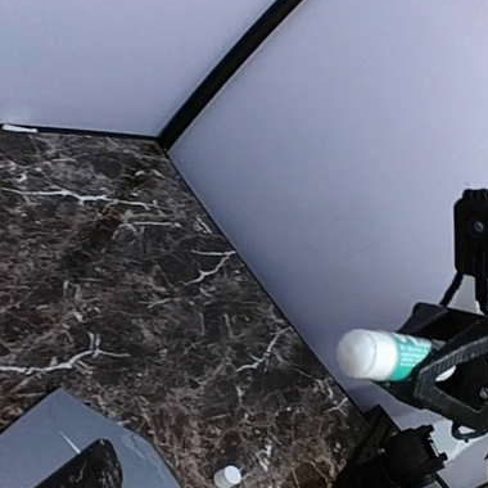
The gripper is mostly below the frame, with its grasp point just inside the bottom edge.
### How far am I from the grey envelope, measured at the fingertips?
~366 mm

